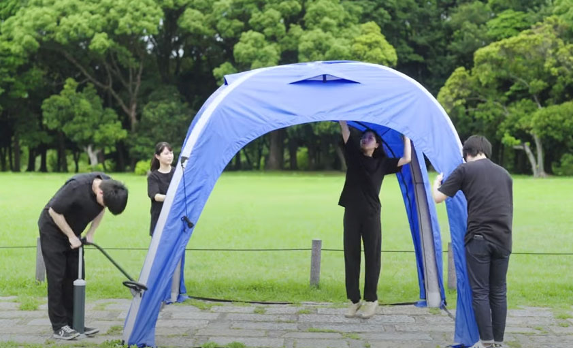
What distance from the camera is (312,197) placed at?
2444 centimetres

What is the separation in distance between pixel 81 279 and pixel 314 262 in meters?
3.58

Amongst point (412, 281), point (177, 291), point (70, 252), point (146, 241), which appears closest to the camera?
point (70, 252)

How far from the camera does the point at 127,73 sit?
4675 cm

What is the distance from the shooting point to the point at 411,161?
26.6 ft

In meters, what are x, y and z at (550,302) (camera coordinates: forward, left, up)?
(8.16, -3.25, -1.57)

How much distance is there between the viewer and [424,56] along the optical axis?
157ft

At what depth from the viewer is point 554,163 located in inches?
1933

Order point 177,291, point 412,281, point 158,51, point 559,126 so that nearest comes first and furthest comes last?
point 177,291, point 412,281, point 559,126, point 158,51

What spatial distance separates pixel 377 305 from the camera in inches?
290

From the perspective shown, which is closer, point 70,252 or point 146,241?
point 70,252

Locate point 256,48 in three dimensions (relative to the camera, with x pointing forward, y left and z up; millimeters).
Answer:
(38844, 1769, 7355)

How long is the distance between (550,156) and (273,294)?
3954 centimetres

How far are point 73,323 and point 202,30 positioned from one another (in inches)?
1435

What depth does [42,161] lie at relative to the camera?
4919 cm

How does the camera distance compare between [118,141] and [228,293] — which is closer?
[228,293]

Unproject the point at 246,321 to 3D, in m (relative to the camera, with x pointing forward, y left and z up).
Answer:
(7.13, 0.43, -1.58)

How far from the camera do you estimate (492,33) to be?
4219 centimetres

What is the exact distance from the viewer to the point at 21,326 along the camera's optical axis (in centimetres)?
673

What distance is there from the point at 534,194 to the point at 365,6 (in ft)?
73.8

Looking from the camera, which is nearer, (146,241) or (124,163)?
(146,241)

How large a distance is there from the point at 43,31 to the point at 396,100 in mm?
38578

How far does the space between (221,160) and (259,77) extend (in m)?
1.04
